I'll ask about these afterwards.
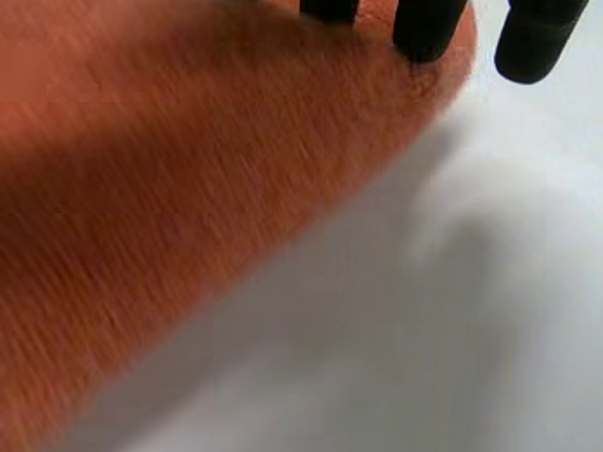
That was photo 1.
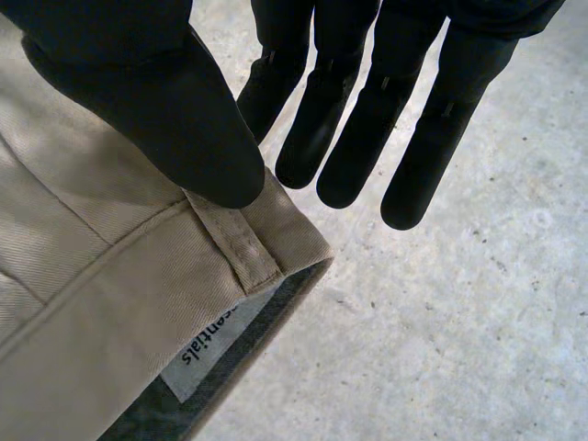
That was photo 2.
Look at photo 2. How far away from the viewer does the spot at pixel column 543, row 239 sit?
The camera is 743 millimeters from the spot at pixel column 543, row 239.
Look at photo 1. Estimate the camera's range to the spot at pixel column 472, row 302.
196 millimeters or so.
